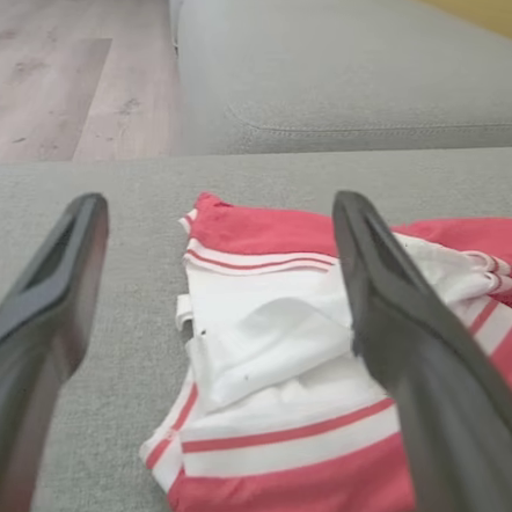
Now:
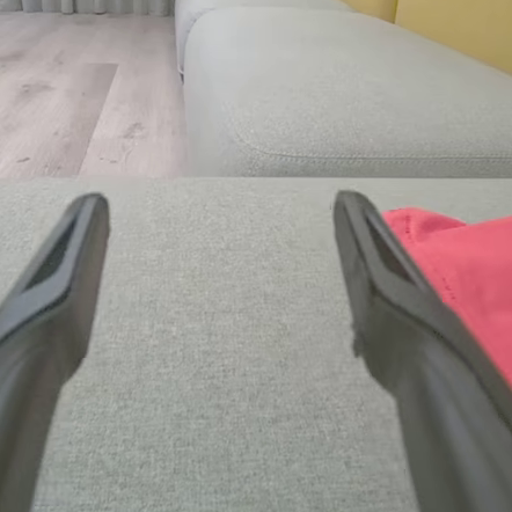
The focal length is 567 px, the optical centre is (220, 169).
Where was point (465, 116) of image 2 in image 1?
[462, 83]
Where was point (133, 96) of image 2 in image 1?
[128, 71]
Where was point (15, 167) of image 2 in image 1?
[11, 148]
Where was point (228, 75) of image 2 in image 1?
[221, 48]
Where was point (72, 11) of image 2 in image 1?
out of view
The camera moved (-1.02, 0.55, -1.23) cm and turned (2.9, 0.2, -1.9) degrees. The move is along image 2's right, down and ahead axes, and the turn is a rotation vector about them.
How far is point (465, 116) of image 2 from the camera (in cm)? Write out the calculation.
Match in image 1: (462, 83)
Lens distortion: small
Corrected for the turn = (462, 83) rotated by (-2.9, -0.2, 1.9) degrees = (460, 120)
Disparity in x = 460 − 465 = -5 px, too small to triangulate
Depth ≈ 70.6 cm
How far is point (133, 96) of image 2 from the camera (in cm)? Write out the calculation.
Match in image 1: (128, 71)
Lens distortion: small
Corrected for the turn = (128, 71) rotated by (-2.9, -0.2, 1.9) degrees = (129, 97)
Disparity in x = 129 − 133 = -4 px, too small to triangulate
Depth ≈ 195.3 cm
